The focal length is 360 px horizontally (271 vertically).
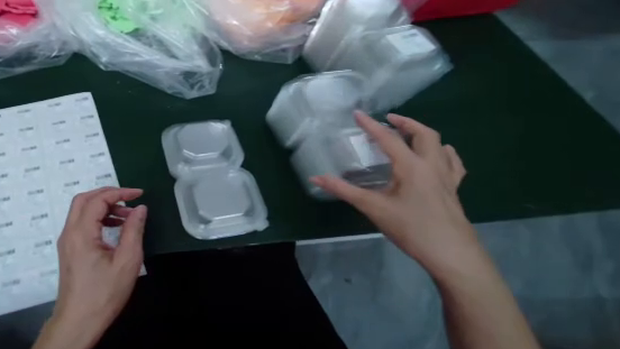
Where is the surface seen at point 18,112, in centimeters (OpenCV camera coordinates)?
(-38.7, -9.9, 39.0)

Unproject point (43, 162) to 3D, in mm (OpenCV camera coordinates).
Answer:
(-324, -8, 383)

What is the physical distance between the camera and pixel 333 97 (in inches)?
16.07

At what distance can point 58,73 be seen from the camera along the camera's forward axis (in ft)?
1.449

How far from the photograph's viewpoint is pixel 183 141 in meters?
0.401

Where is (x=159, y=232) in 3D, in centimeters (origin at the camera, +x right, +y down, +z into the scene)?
(-18.2, 9.9, 44.2)

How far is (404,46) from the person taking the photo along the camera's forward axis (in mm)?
421

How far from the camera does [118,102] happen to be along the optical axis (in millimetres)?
459

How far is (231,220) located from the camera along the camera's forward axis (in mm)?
403

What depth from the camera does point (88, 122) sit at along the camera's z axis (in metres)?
0.420

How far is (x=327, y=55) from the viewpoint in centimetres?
52.5

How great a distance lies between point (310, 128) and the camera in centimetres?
41.6
